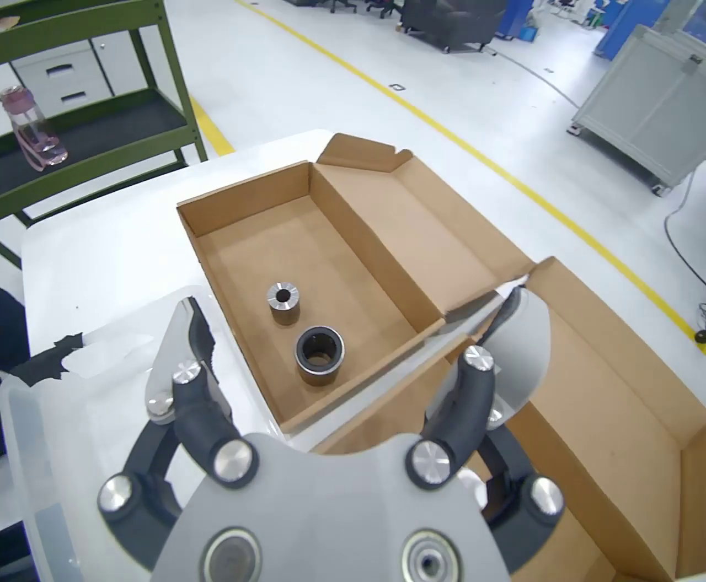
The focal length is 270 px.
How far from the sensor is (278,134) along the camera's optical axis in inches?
61.39

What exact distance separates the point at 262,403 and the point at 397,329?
19.1cm

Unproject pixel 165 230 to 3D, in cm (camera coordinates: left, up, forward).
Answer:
(28.2, 7.7, 41.6)

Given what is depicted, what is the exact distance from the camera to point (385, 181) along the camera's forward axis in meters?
0.50

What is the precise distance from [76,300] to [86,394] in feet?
0.45

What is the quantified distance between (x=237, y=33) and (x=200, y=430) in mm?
3485

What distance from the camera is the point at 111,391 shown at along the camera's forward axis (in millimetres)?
296

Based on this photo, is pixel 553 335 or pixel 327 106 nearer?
pixel 553 335

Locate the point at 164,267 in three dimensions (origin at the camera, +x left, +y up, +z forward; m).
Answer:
(0.260, 0.016, 0.383)

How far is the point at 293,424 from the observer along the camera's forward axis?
240 millimetres

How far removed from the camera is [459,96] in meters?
2.06

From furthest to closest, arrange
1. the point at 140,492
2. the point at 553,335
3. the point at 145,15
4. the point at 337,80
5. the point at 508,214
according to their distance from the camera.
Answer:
the point at 337,80 → the point at 508,214 → the point at 145,15 → the point at 553,335 → the point at 140,492

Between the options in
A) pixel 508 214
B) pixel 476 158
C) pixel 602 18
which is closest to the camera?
pixel 508 214

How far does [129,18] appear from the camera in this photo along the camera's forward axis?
1.779ft

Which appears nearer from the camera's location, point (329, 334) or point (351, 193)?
point (329, 334)

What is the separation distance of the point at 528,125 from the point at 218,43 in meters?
2.71

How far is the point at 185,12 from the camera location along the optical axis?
2.70 metres

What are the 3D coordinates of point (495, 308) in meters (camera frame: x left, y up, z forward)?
(-0.231, -0.045, 0.391)

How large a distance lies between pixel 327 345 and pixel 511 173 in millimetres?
1805

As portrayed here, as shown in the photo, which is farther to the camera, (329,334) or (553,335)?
(553,335)

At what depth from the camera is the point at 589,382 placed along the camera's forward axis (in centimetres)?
30.9

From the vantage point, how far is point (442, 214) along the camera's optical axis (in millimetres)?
492

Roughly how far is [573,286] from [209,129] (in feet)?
6.07
